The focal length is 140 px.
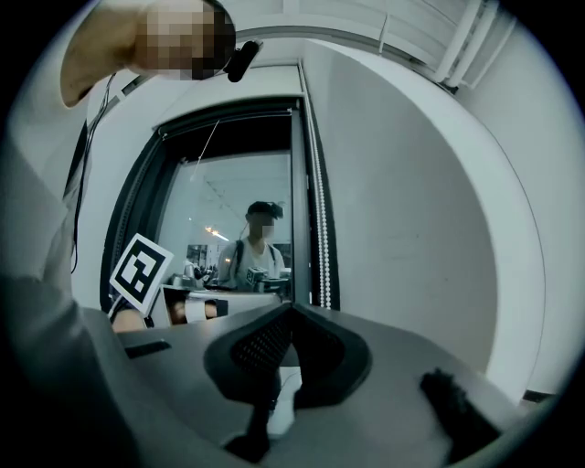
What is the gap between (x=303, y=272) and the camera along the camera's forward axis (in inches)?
11.18

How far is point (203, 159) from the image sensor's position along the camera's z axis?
570 millimetres

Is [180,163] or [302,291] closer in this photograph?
[302,291]

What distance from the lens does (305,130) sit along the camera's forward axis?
0.38 metres

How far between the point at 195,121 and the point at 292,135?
459 mm

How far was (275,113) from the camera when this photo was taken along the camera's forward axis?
0.44m

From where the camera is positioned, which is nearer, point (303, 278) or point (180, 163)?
point (303, 278)

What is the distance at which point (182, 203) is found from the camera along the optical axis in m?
0.53

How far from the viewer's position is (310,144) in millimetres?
336

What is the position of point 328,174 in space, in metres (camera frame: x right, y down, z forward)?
(0.083, -0.143, 0.305)

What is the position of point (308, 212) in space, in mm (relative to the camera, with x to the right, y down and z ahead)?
(35, -52, 320)

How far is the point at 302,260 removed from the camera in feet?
0.95

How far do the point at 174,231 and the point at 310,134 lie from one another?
2.160 feet

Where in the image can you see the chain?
[324, 237]

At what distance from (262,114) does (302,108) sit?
158 millimetres

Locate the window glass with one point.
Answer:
[238,201]

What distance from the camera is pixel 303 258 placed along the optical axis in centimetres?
29.2

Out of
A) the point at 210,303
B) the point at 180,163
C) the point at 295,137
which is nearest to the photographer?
the point at 210,303

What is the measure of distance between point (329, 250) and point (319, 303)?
0.331 ft
